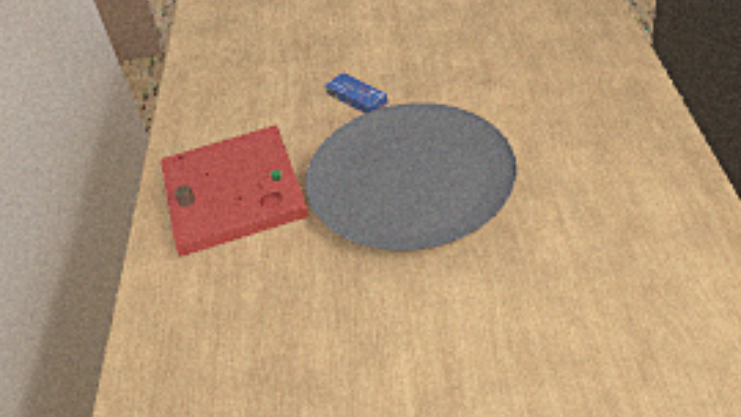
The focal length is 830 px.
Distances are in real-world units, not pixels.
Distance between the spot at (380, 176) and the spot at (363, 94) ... 5.9 inches
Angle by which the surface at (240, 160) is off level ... 0 deg
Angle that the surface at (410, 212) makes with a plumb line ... 90 deg
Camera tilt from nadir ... 45 deg
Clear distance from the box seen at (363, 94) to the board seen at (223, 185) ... 3.8 inches
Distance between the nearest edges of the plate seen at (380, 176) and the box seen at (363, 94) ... 0.6 inches
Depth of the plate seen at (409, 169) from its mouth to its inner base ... 0.7 inches
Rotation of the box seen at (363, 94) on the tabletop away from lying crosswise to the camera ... 44 deg
